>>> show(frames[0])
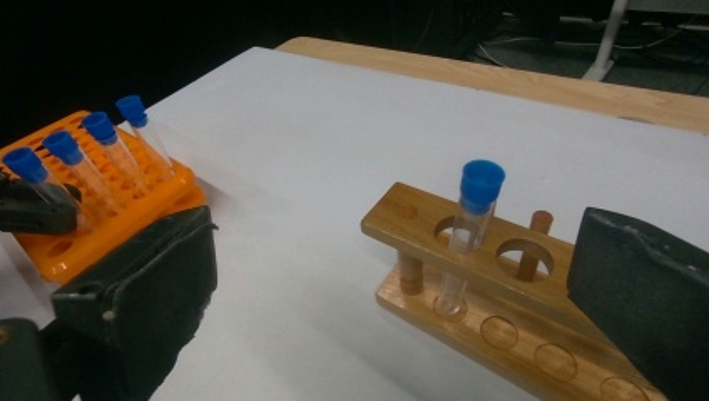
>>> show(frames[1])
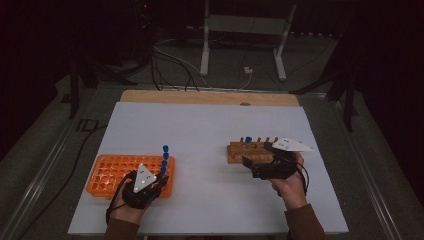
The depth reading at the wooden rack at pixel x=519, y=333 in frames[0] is 20.0 cm.
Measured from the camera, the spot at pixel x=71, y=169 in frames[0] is 24.8 cm away.
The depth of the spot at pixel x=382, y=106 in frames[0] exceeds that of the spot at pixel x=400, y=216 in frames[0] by 23.9 cm.
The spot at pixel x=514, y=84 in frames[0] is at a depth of 44.4 cm.
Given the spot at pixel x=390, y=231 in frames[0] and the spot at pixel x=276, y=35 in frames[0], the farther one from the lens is the spot at pixel x=276, y=35 in frames[0].
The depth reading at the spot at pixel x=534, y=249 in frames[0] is 16.1 cm.
